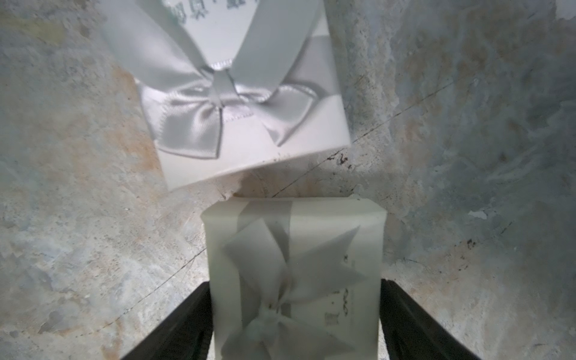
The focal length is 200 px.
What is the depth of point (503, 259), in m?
0.123
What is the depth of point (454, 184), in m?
0.117
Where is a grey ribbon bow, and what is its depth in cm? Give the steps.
Location: (190, 95)
Edges: (137, 79), (334, 79)
Apparent size = 334 - 137 = 197 px
True size ≈ 7.0 cm
Depth = focal length * true size / apparent size = 200 * 7.0 / 197 = 7.1 cm
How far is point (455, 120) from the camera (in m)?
0.112
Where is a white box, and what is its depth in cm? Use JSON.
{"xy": [337, 319], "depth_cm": 8.0}
